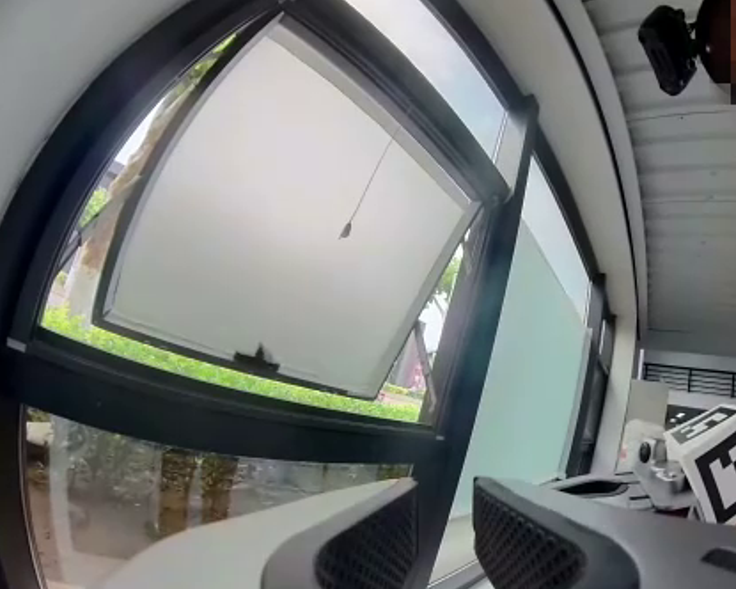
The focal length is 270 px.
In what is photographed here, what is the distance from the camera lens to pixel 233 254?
0.650m

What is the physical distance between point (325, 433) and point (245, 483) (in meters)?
0.319

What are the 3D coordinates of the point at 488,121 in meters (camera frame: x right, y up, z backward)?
(0.479, 0.797, -1.047)

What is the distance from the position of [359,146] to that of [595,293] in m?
2.276

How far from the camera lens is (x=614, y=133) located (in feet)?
3.199

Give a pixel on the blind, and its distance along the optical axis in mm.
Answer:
[289, 238], 696 mm

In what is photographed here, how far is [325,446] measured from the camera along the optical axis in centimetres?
45.1

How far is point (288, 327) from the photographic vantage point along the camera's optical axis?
73.4cm

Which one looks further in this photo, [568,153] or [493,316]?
[568,153]

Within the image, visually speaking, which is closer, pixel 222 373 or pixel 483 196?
pixel 222 373

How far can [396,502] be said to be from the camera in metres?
0.073

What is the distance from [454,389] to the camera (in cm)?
63.8

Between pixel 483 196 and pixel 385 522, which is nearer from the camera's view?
pixel 385 522

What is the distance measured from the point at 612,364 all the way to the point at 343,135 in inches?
126.41

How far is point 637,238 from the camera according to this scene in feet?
4.580

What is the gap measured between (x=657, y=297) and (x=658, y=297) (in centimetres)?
2.1

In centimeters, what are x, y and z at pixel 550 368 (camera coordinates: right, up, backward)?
(101.0, -38.7, -121.6)

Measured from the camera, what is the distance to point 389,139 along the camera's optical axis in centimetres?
72.9
